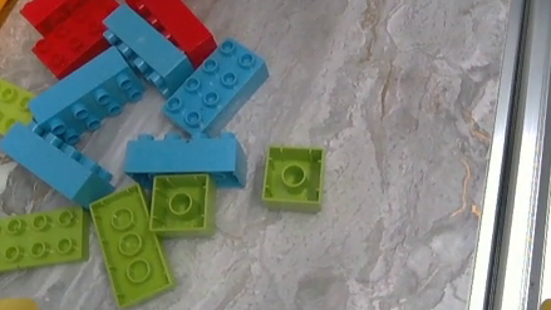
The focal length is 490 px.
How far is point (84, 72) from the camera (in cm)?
29.9
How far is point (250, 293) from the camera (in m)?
0.269
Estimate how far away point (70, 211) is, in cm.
28.7
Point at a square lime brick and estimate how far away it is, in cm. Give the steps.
Position in the image: (293, 177)
Edges: (291, 207), (295, 147)
Apparent size = sqrt((295 - 291)^2 + (207 - 147)^2) = 60 px
True size ≈ 3.3 cm
Depth = focal length * true size / apparent size = 490 * 3.3 / 60 = 26.9 cm
